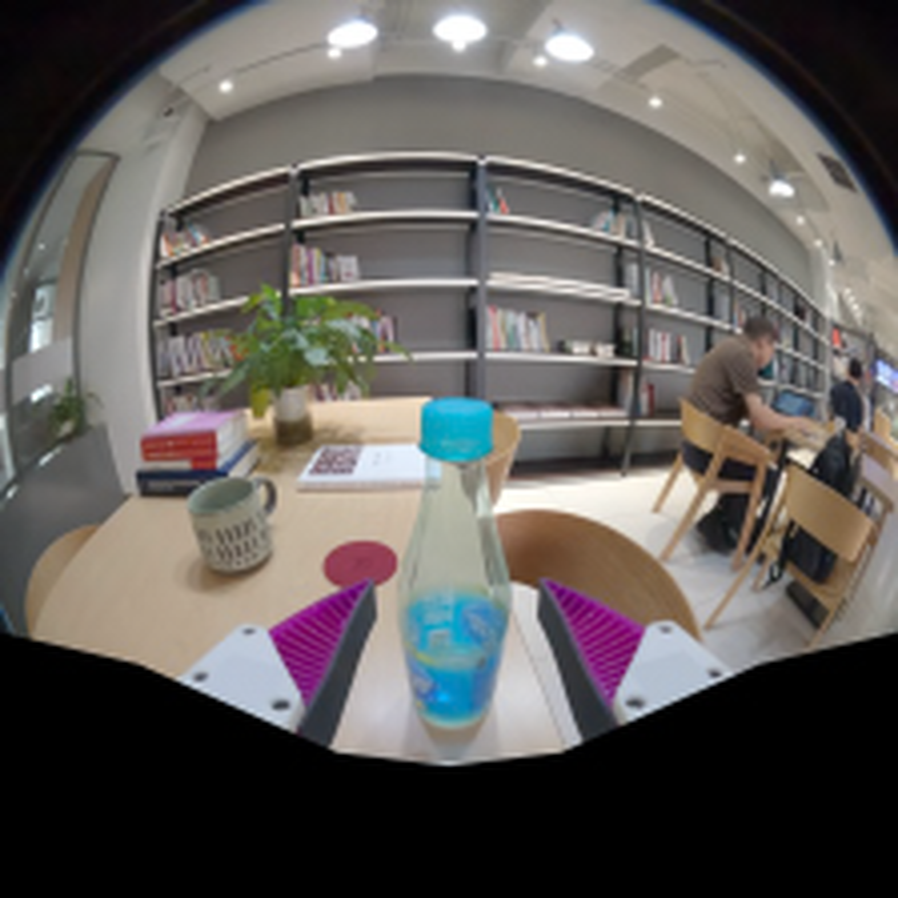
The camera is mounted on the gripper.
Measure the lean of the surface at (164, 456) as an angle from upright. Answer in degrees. 10
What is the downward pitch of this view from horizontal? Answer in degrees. 21
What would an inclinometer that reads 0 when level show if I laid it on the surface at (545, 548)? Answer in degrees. 79
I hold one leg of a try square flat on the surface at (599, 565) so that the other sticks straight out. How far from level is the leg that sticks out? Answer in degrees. 18
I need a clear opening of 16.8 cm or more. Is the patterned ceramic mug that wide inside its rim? No.
